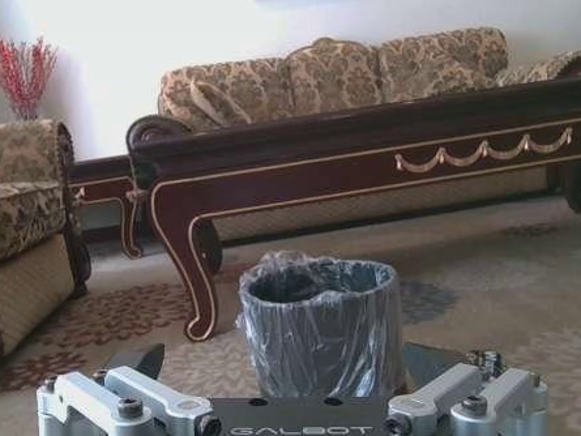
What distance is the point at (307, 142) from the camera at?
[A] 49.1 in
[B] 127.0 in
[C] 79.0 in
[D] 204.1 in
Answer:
A
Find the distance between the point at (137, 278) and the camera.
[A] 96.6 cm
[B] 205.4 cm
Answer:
B
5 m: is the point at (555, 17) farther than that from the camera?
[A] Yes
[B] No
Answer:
B
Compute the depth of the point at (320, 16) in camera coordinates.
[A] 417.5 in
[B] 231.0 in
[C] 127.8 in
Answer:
C
